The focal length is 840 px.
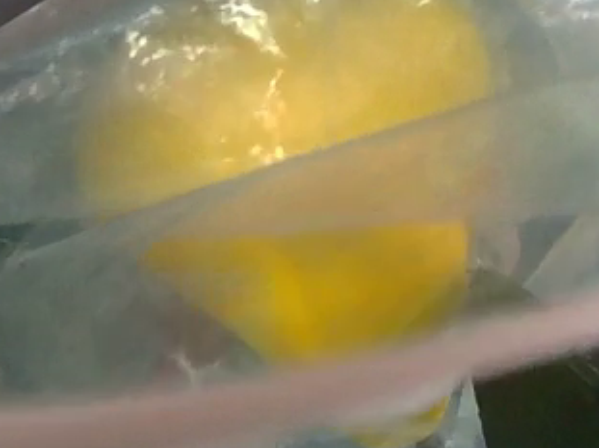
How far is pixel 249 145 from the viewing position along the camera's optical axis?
0.515ft

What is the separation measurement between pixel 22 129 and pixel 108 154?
1.7 centimetres

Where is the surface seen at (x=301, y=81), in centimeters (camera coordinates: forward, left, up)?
(16.2, 0.0, 2.8)

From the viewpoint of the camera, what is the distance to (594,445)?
93 millimetres

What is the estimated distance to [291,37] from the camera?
0.538 feet

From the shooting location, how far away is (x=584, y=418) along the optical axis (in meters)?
0.10

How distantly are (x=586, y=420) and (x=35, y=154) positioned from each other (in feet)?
0.35

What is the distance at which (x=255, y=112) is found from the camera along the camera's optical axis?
0.16 meters

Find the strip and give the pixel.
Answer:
(553, 316)

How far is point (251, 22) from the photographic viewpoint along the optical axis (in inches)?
6.40

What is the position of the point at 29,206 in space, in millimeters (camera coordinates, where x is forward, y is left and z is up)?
(158, 52, 3)

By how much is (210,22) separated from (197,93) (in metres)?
0.01

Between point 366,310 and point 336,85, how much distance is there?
4.9cm

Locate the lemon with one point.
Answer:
(303,162)

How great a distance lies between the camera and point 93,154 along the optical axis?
0.514 feet

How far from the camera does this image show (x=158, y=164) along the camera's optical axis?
6.14 inches
